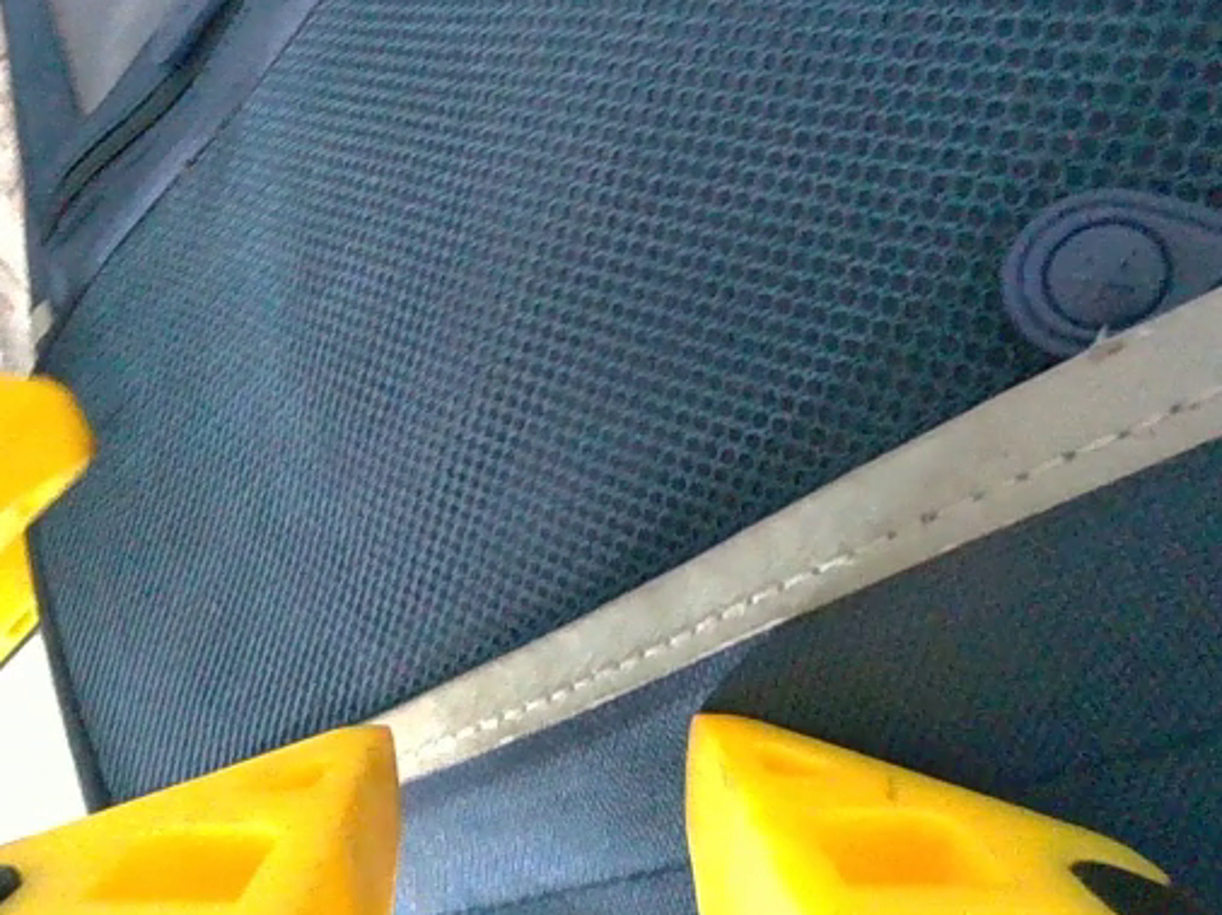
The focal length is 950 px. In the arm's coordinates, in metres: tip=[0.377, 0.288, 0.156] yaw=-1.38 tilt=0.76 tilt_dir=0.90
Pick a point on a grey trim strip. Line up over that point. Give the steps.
Grey trim strip: at (894, 520)
Spot straight below the gripper: (591, 747)
Offset right in the picture: about 0.032 m
Offset up in the picture: about 0.024 m
Picture right, in the arm's axes = (cos(yaw), sin(yaw)) = (cos(-1.38), sin(-1.38)) = (0.190, -0.982)
Picture up, in the arm's axes = (-sin(yaw), cos(yaw)) = (0.982, 0.190)
Move = offset right * picture right + offset up * picture up = 0.032 * (0.190, -0.982) + 0.024 * (0.982, 0.190) = (0.030, -0.027) m
New position = tip + move = (0.377, 0.288) + (0.030, -0.027) = (0.407, 0.261) m
Length of the move = sqrt(0.030^2 + (-0.027)^2) = 0.040 m
Already lined up (within 0.02 m)? 0.040 >= 0.02, so no
